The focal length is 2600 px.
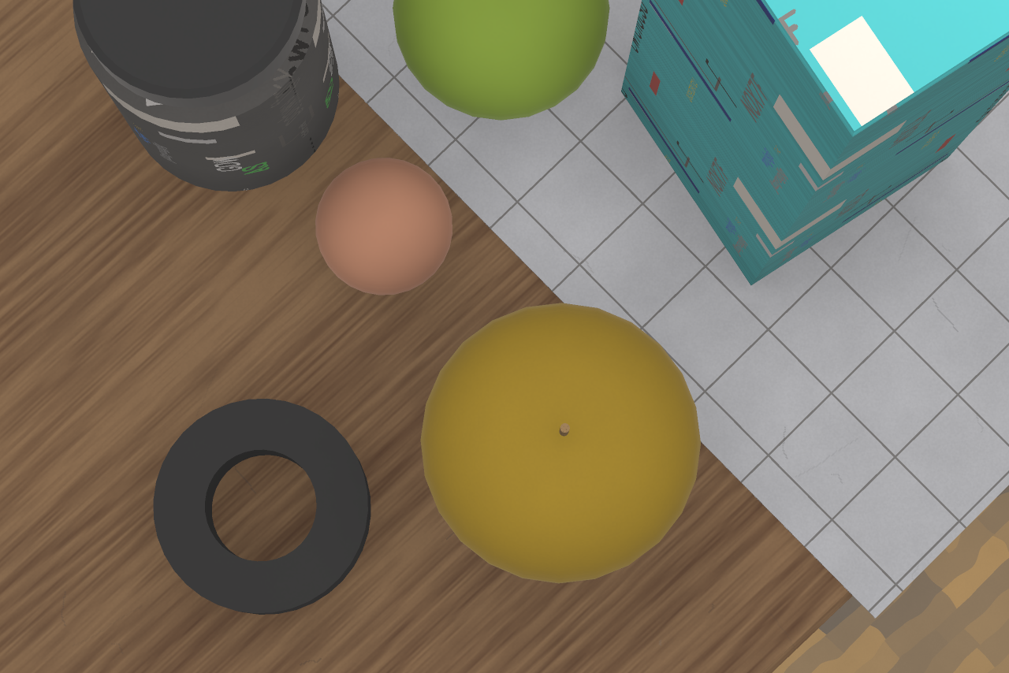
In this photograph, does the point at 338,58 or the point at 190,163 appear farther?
the point at 338,58

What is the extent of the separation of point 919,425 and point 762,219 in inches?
4.15

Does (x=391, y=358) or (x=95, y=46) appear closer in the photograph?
(x=95, y=46)

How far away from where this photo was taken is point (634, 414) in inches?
27.57

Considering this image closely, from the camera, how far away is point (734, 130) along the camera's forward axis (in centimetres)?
66.4

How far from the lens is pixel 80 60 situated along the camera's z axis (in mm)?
782

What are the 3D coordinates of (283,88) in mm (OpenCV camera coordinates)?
(-58, -64, 678)

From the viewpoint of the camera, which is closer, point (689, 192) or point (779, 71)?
point (779, 71)

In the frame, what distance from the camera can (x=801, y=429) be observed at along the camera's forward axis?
0.768m

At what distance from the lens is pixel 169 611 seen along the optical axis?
76.1cm

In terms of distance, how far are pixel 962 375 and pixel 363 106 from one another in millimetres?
195

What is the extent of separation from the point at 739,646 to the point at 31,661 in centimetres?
20.6

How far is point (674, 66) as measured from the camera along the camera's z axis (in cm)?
68.5

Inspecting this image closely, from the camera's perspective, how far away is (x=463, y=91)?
738 mm

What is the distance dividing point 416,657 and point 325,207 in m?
0.134

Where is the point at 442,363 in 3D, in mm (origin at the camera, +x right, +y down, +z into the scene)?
(-18, 8, 771)

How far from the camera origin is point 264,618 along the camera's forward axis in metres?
0.761

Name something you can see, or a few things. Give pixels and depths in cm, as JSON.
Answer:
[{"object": "ball", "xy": [384, 226], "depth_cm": 73.6}]
